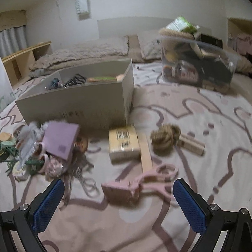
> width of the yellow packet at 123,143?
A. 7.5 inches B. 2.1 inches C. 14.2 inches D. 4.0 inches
B
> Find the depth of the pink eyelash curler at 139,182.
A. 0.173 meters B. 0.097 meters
A
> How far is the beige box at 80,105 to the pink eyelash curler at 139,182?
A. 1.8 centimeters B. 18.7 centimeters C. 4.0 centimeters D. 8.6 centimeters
B
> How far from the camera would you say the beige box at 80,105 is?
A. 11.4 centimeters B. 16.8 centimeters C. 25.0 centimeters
C
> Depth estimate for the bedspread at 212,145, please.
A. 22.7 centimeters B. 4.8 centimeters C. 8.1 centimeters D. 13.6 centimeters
A
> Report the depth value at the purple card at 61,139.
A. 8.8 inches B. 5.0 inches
A
